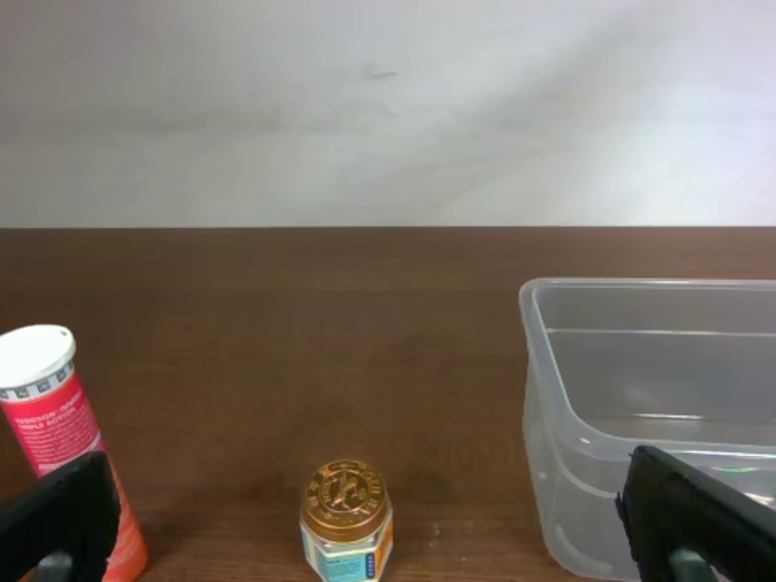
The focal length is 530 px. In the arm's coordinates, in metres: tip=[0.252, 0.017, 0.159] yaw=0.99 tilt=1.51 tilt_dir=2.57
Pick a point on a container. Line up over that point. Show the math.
Container: pixel (720, 371)
Going straight down, the gripper lands: below the image
Offset right in the image ~ 0.205 m
Offset up in the image ~ 0.185 m
Image right, in the arm's axes = (cos(yaw), sin(yaw)) = (cos(0.99), sin(0.99)) = (0.549, 0.836)
Image up, in the arm's axes = (-sin(yaw), cos(yaw)) = (-0.836, 0.549)
Move = offset right * image right + offset up * image up = 0.205 * (0.549, 0.836) + 0.185 * (-0.836, 0.549) = (-0.042, 0.273) m
New position = tip + move = (0.252, 0.017) + (-0.042, 0.273) = (0.210, 0.290) m
Distance to move = sqrt((-0.042)**2 + 0.273**2) = 0.276 m
Lined up before the move (within 0.02 m)? 0.276 >= 0.02, so no
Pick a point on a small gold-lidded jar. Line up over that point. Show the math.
Small gold-lidded jar: pixel (346, 503)
Going straight down, the gripper lands: below the image
Offset right in the image ~ -0.015 m
Offset up in the image ~ 0.093 m
Image right, in the arm's axes = (cos(yaw), sin(yaw)) = (cos(0.99), sin(0.99)) = (0.549, 0.836)
Image up, in the arm's axes = (-sin(yaw), cos(yaw)) = (-0.836, 0.549)
Move = offset right * image right + offset up * image up = -0.015 * (0.549, 0.836) + 0.093 * (-0.836, 0.549) = (-0.086, 0.039) m
New position = tip + move = (0.252, 0.017) + (-0.086, 0.039) = (0.166, 0.056) m
Distance to move = sqrt((-0.086)**2 + 0.039**2) = 0.094 m
Lined up before the move (within 0.02 m)? 0.094 >= 0.02, so no
